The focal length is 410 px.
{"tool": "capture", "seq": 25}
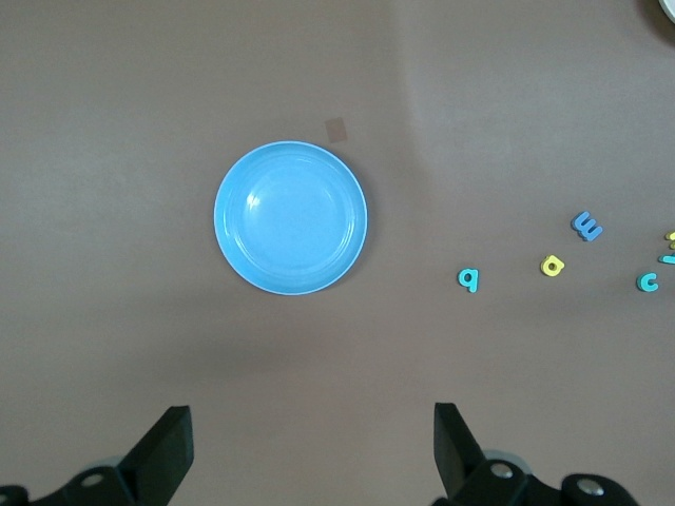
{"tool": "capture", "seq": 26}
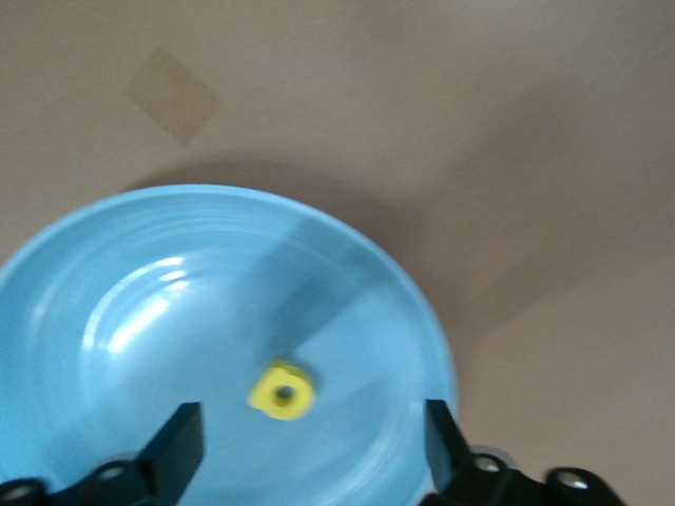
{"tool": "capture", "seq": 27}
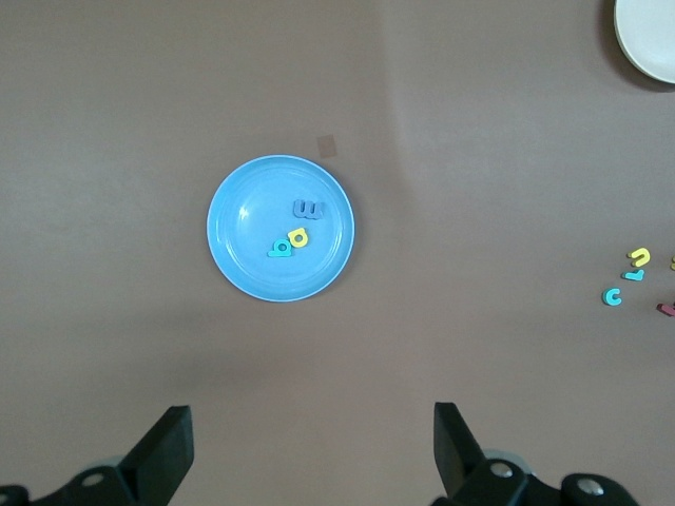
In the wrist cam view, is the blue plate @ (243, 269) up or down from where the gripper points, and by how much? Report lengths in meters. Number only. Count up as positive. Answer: 0.010
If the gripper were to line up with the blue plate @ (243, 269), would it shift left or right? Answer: left
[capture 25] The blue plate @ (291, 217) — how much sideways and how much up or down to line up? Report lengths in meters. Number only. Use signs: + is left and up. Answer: (0.056, 0.082)
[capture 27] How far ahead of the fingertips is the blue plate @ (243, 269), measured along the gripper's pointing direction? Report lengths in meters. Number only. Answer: 0.408
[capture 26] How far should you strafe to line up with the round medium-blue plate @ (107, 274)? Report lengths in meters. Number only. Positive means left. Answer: 0.086
